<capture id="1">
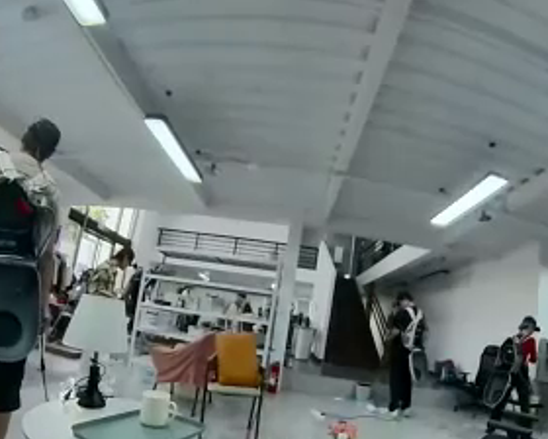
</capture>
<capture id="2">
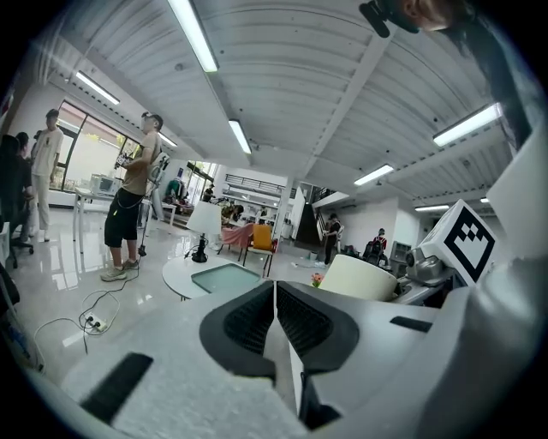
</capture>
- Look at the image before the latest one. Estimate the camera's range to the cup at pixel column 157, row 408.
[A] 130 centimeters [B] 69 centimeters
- B
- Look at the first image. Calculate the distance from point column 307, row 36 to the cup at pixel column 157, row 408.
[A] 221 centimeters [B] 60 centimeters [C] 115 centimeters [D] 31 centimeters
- A
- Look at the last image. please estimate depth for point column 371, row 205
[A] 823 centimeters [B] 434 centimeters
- B
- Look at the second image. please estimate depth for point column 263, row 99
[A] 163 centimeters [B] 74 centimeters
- A
